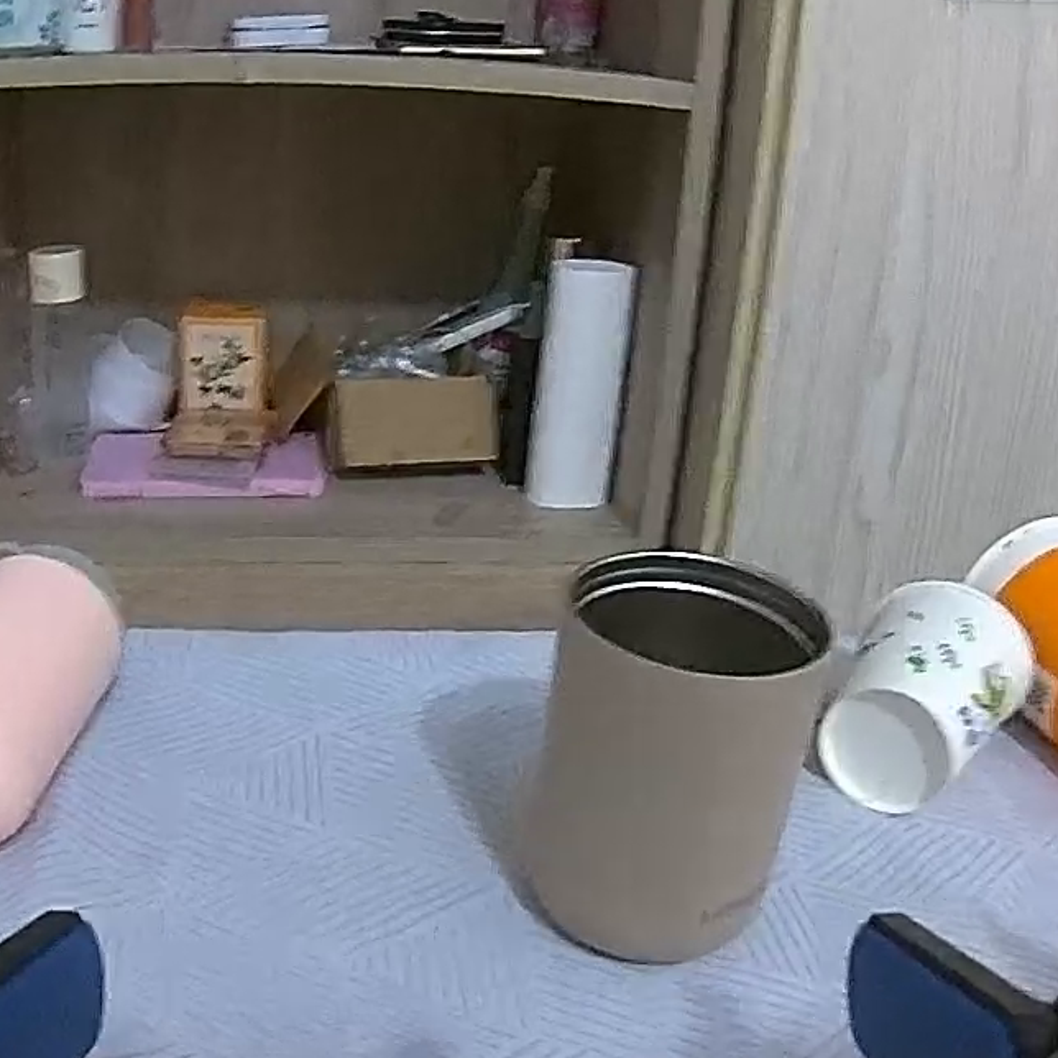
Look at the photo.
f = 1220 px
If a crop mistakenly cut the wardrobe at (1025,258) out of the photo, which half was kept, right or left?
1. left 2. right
1
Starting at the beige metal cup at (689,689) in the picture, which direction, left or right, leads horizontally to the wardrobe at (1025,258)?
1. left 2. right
2
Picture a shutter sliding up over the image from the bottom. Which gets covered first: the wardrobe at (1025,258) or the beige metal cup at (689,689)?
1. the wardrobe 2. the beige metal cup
2
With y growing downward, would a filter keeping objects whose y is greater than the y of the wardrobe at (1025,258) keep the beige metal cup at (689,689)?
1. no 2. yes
2
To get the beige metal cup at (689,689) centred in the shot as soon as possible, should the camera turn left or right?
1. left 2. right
2
